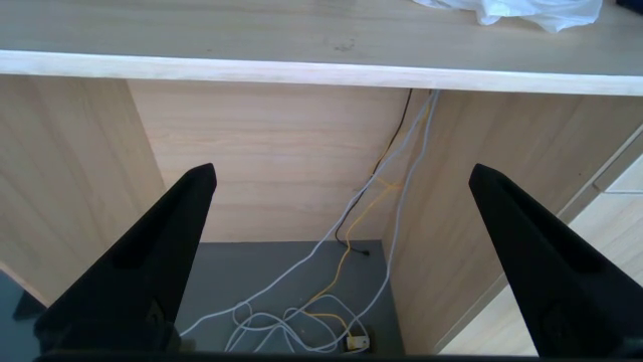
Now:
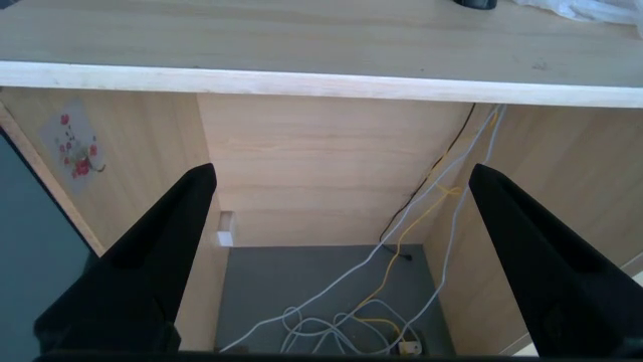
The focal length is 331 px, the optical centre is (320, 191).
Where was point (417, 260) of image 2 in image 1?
[374, 256]
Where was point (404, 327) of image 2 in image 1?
[351, 321]
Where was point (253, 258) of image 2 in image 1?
[209, 253]
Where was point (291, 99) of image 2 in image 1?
[224, 92]
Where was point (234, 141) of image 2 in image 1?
[174, 134]
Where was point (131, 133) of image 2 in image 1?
[19, 120]
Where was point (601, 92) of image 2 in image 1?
[392, 68]
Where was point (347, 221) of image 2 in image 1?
[301, 216]
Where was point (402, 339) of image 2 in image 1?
[348, 333]
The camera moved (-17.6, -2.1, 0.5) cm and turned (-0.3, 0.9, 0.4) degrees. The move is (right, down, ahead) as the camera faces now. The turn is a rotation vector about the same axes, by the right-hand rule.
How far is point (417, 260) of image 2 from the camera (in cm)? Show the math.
Match in image 1: (374, 256)
Lens distortion: small
Corrected for the turn = (374, 256) rotated by (0.3, -0.9, -0.4) degrees = (369, 254)
Shift in x = 369 − 417 = -48 px
Pixels from centre = 369 − 320 = 49 px
Depth = (focal length × move right − pixels from centre × move ahead) / shift = (331 × (-17.6) − 49 × 0.5) / (-48) = (-5825.6 − 24.5) / (-48) = -5850.1 / (-48) = 121.9 cm
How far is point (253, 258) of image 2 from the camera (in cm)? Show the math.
Match in image 1: (209, 253)
Lens distortion: small
Corrected for the turn = (209, 253) rotated by (0.3, -0.9, -0.4) degrees = (204, 252)
Shift in x = 204 − 253 = -49 px
Pixels from centre = 204 − 320 = -116 px
Depth = (focal length × move right − pixels from centre × move ahead) / shift = (331 × (-17.6) − (-116) × 0.5) / (-49) = (-5825.6 − (-58)) / (-49) = -5767.6 / (-49) = 117.7 cm
